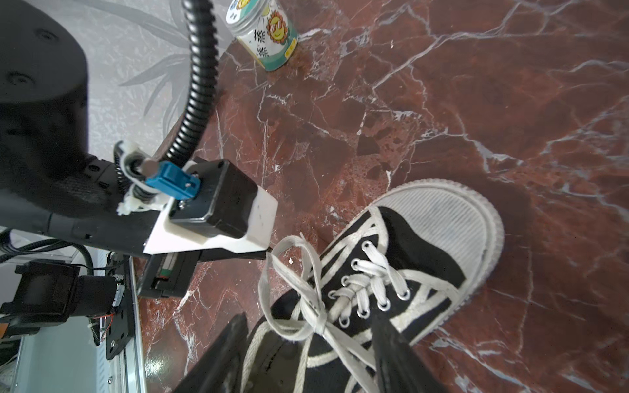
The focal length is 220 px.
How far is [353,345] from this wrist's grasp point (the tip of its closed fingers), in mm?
68

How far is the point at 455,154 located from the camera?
0.645 ft

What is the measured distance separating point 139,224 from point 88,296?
0.36 m

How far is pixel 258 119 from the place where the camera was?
1.211 ft

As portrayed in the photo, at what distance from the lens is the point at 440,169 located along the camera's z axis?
0.20 m

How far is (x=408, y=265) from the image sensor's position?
0.512 ft

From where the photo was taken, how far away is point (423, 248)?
0.509ft

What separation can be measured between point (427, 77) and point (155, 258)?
11.36 inches

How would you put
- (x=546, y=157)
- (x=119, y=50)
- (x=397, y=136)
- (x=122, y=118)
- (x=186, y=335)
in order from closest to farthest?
(x=546, y=157), (x=397, y=136), (x=186, y=335), (x=119, y=50), (x=122, y=118)

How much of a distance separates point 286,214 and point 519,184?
21.8 centimetres

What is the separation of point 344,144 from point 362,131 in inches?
0.98

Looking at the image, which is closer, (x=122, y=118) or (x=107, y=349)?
(x=107, y=349)

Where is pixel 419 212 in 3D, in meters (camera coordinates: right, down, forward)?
(0.083, 0.010, 0.163)

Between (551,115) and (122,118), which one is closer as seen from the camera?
(551,115)

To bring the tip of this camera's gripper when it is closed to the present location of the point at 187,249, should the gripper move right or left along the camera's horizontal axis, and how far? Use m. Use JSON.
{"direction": "left", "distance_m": 0.070}

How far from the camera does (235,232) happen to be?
0.11 metres

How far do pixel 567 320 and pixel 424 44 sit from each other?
0.840ft

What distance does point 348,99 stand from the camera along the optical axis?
280 millimetres

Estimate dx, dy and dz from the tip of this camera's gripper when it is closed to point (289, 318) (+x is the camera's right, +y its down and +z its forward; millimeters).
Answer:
(-11, 32, 68)

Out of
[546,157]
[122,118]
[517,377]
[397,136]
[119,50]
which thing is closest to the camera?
[517,377]

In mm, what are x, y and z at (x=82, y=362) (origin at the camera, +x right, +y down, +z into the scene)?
(-444, 304, 436)

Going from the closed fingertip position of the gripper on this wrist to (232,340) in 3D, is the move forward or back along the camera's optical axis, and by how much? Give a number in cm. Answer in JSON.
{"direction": "back", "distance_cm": 1.7}

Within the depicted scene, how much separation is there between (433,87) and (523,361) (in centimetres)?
22.0

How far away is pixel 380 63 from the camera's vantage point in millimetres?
270

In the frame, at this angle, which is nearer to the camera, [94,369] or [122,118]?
[94,369]

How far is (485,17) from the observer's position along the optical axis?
219 mm

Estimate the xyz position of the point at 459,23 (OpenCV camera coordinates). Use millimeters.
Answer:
(160, -170, 231)
